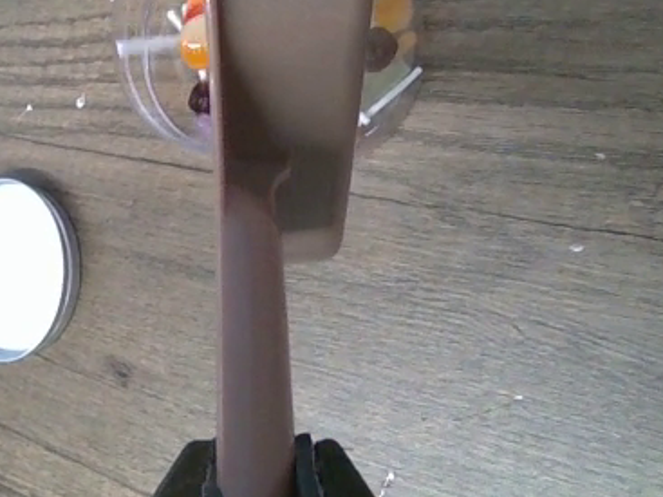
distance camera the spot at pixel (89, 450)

Approx. 30.2 cm.

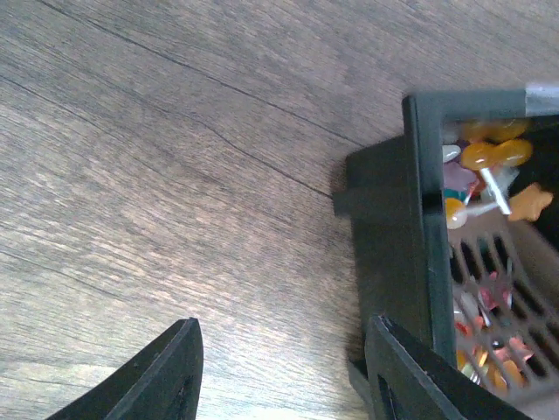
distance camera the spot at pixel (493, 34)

Approx. 20.4 cm.

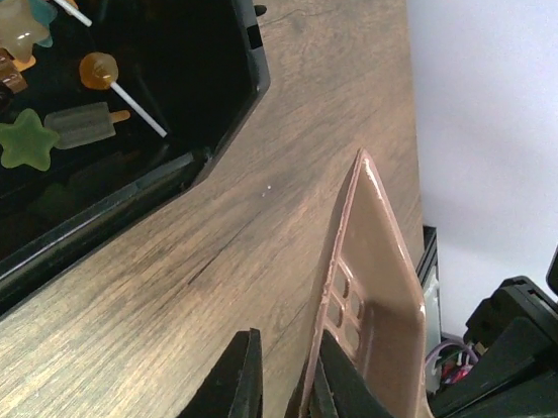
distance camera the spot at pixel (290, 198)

Approx. 30.1 cm.

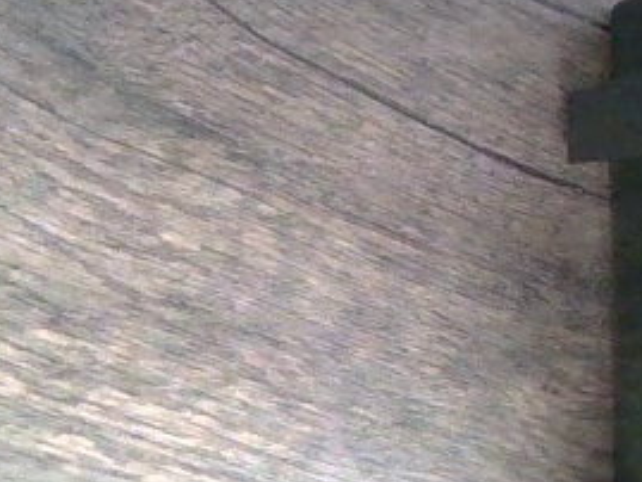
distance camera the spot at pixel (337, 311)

Approx. 18.0 cm.

